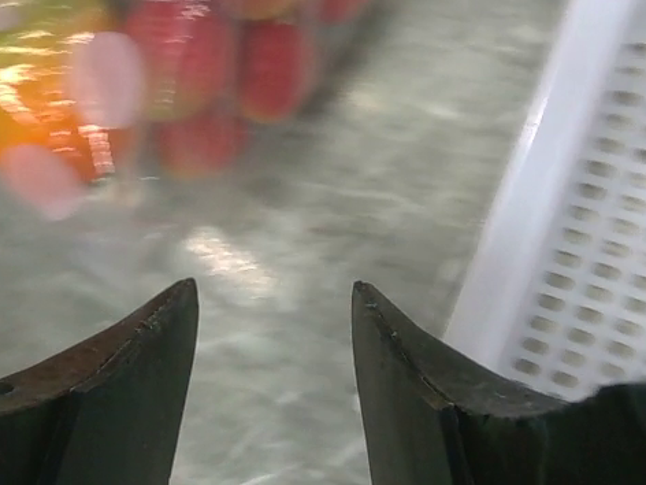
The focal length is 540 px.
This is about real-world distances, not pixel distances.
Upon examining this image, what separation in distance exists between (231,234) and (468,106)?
0.115 m

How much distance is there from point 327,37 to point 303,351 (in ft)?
0.449

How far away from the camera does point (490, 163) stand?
227 millimetres

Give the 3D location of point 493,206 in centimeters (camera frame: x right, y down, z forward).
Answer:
(7.1, -1.5, 22.8)

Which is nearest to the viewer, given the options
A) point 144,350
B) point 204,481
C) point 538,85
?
point 144,350

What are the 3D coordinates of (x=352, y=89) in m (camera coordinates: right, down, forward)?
(0.012, -0.065, 0.228)

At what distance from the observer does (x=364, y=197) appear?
9.17 inches

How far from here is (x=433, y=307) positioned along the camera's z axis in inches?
9.26

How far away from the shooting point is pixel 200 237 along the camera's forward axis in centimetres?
24.1

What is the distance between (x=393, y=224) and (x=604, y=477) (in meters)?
0.198

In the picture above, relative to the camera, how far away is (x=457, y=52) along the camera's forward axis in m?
0.223

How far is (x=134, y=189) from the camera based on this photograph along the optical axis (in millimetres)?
241

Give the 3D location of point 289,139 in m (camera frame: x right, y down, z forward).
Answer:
(-0.015, -0.045, 0.233)

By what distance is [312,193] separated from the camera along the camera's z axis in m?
0.235

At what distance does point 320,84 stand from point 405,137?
43 mm

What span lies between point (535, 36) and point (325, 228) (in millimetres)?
116

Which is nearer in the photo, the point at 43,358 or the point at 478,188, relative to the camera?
the point at 478,188

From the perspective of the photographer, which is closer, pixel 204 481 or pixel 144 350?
pixel 144 350

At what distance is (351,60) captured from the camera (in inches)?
8.94

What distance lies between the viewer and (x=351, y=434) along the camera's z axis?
244mm

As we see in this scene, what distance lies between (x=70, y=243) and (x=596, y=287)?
234mm

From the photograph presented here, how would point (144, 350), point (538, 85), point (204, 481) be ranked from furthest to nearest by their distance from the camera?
point (204, 481) > point (538, 85) > point (144, 350)

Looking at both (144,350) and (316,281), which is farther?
(316,281)
